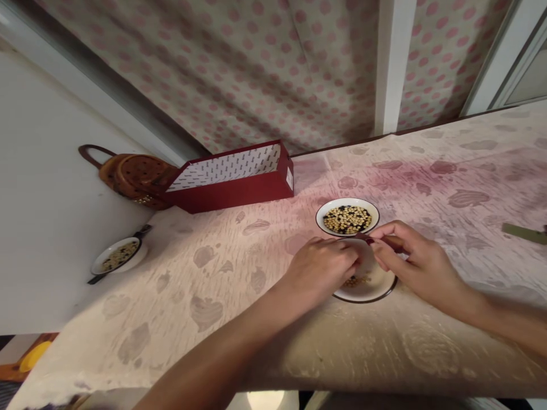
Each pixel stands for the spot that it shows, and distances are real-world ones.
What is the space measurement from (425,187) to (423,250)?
0.262 metres

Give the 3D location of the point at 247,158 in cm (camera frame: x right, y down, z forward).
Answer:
(-7.9, -19.6, 58.4)

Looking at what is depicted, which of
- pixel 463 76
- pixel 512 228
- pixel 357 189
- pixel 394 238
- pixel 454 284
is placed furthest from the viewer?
pixel 463 76

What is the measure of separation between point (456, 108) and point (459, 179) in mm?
513

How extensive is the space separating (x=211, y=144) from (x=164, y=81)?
0.259 metres

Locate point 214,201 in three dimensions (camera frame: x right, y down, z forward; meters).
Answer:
(-0.155, -0.015, 0.510)

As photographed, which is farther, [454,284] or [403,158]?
[403,158]

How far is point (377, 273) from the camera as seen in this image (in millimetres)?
252

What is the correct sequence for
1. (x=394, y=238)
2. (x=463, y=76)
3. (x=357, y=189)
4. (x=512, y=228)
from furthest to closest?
(x=463, y=76), (x=357, y=189), (x=512, y=228), (x=394, y=238)

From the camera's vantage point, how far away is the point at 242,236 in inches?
16.75

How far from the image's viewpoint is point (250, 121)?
2.185 ft

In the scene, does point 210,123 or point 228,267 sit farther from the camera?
point 210,123

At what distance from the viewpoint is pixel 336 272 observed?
0.668 feet

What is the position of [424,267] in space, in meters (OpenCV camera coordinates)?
(0.152, 0.084, 0.160)

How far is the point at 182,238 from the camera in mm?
497

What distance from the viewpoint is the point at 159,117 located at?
799mm

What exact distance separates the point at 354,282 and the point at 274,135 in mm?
701

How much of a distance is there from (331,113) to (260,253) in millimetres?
654

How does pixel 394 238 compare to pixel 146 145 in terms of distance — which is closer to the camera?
pixel 394 238

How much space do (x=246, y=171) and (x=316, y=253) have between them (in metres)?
0.493

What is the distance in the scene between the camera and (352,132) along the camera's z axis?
662mm

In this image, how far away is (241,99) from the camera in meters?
0.586

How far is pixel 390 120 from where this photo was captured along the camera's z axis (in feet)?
1.640
